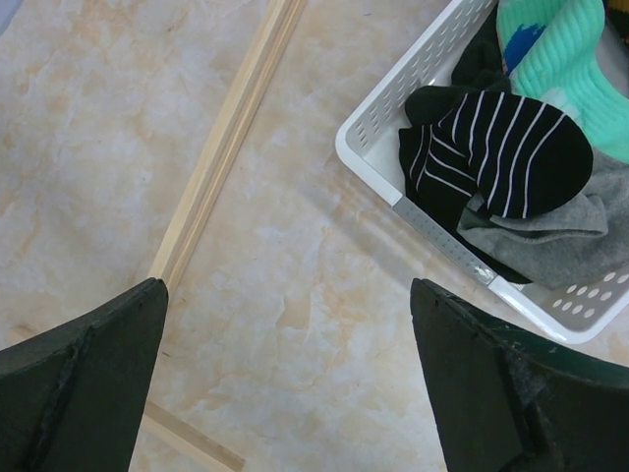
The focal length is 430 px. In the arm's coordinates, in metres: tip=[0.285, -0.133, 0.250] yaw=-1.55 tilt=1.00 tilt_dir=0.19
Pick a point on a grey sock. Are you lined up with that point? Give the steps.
Grey sock: pixel (565, 246)
Spot straight below the gripper: (356, 286)
Error right in the picture: about 0.148 m
Error up in the picture: about 0.028 m
Picture right, in the arm's axes = (cos(yaw), sin(yaw)) = (cos(-1.55), sin(-1.55)) = (0.021, -1.000)
Picture up, in the arm's axes = (-sin(yaw), cos(yaw)) = (1.000, 0.021)
Move = error right * picture right + error up * picture up = 0.148 * (0.021, -1.000) + 0.028 * (1.000, 0.021) = (0.031, -0.147) m
New position = tip + move = (0.285, -0.133) + (0.031, -0.147) = (0.316, -0.280) m
Length of the move = sqrt(0.031^2 + (-0.147)^2) = 0.150 m
Lined up (within 0.02 m)? 0.150 >= 0.02, so no
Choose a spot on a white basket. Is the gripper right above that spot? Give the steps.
White basket: pixel (570, 312)
Spot straight below the gripper: (356, 286)
Error right in the picture: about 0.149 m
Error up in the picture: about -0.017 m
Picture right, in the arm's axes = (cos(yaw), sin(yaw)) = (cos(-1.55), sin(-1.55)) = (0.021, -1.000)
Picture up, in the arm's axes = (-sin(yaw), cos(yaw)) = (1.000, 0.021)
Move = error right * picture right + error up * picture up = 0.149 * (0.021, -1.000) + (-0.017) * (1.000, 0.021) = (-0.014, -0.149) m
New position = tip + move = (0.285, -0.133) + (-0.014, -0.149) = (0.271, -0.282) m
Length of the move = sqrt((-0.014)^2 + (-0.149)^2) = 0.150 m
Lined up (within 0.02 m)? 0.150 >= 0.02, so no
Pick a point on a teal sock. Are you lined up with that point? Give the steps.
Teal sock: pixel (550, 29)
Spot straight below the gripper: (356, 286)
Error right in the picture: about 0.138 m
Error up in the picture: about 0.166 m
Picture right, in the arm's axes = (cos(yaw), sin(yaw)) = (cos(-1.55), sin(-1.55)) = (0.021, -1.000)
Picture up, in the arm's axes = (-sin(yaw), cos(yaw)) = (1.000, 0.021)
Move = error right * picture right + error up * picture up = 0.138 * (0.021, -1.000) + 0.166 * (1.000, 0.021) = (0.169, -0.135) m
New position = tip + move = (0.285, -0.133) + (0.169, -0.135) = (0.454, -0.268) m
Length of the move = sqrt(0.169^2 + (-0.135)^2) = 0.216 m
Lined up (within 0.02 m)? 0.216 >= 0.02, so no
